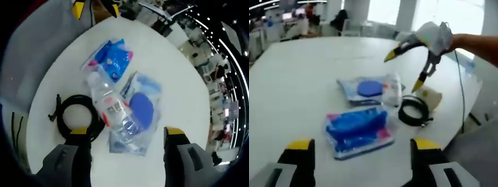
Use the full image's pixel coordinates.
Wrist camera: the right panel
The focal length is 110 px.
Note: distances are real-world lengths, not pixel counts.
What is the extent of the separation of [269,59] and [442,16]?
2.92 metres

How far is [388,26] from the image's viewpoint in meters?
2.40

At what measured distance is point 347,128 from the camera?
0.689 ft

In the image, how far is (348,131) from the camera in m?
0.21

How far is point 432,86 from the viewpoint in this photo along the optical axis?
0.52 metres

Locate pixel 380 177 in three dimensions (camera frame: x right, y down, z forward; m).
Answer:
(0.018, 0.157, 0.172)

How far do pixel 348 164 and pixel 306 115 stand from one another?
0.16 metres

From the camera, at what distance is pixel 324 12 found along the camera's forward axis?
4.24m

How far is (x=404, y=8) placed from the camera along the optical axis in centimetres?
246.8

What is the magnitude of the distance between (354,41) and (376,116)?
0.89 m

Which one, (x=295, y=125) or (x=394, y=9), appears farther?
(x=394, y=9)

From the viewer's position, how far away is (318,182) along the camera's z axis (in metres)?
0.14

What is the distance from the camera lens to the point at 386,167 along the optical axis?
0.19 metres

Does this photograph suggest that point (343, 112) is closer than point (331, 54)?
Yes

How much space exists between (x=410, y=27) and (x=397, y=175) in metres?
3.20

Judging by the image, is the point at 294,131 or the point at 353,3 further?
the point at 353,3

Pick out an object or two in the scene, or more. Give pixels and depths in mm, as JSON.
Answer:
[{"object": "blue disc", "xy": [371, 88], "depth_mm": 373}, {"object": "white table", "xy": [282, 89], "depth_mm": 290}]

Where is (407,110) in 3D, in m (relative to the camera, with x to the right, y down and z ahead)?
(0.107, 0.051, 0.342)
